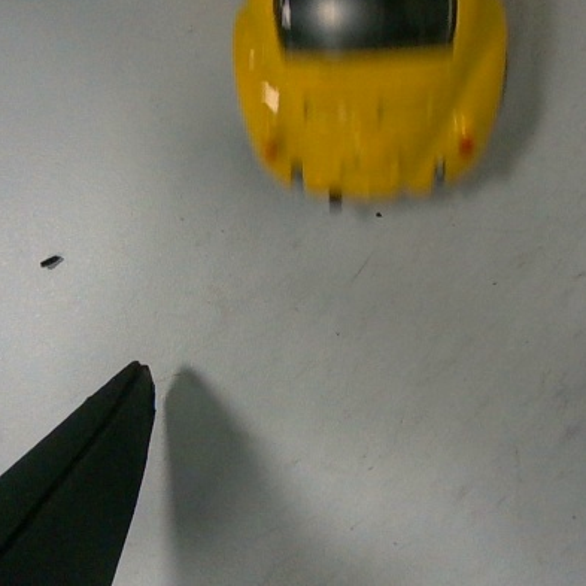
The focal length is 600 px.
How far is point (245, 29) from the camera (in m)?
0.10
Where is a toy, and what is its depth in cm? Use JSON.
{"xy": [370, 35], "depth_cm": 8.7}
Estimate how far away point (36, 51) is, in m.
0.12
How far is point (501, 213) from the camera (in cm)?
11.5
